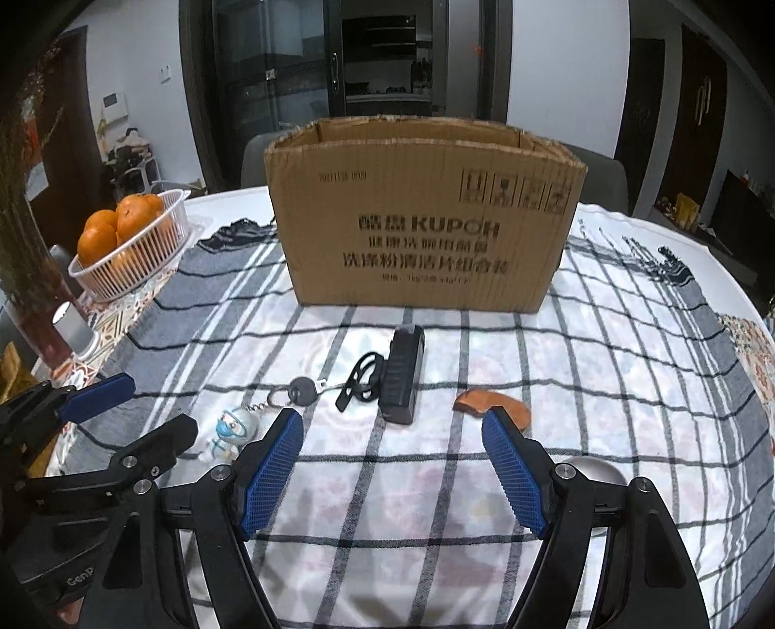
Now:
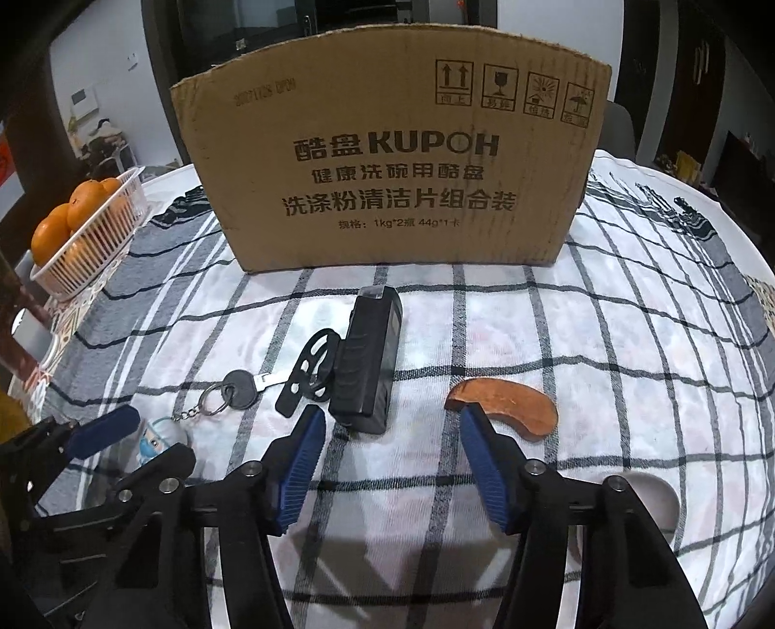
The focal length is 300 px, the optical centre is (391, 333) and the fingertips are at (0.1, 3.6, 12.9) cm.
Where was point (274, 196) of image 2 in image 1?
[337, 251]
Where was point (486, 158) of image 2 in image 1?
[490, 238]
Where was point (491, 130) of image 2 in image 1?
[495, 220]
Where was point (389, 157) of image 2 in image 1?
[424, 233]
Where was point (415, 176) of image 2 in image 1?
[440, 248]
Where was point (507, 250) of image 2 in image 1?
[501, 302]
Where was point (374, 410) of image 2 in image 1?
[409, 407]
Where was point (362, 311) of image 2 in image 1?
[399, 341]
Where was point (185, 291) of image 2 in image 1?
[244, 312]
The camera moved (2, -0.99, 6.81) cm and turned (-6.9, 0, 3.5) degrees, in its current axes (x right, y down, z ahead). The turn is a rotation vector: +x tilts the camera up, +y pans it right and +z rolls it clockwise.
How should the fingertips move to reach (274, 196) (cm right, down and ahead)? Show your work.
Match in image 1: (337, 251)
Lens distortion: too large to triangulate
Estimated depth ≈ 14.9 cm
Right of the camera ≈ -6.7 cm
Down from the camera ≈ -7.8 cm
Offset = (right, down, depth) - fingertips = (-6.7, -7.8, 14.9) - (0.1, 3.6, 12.9) = (-6.8, -11.4, 2.0) cm
Between the fingers? no
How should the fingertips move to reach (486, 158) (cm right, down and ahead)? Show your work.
Match in image 1: (490, 238)
Lens distortion: too large to triangulate
Estimated depth ≈ 12.8 cm
Right of the camera ≈ 4.8 cm
Down from the camera ≈ -8.9 cm
Offset = (right, down, depth) - fingertips = (4.8, -8.9, 12.8) - (0.1, 3.6, 12.9) = (4.7, -12.5, -0.1) cm
Between the fingers? no
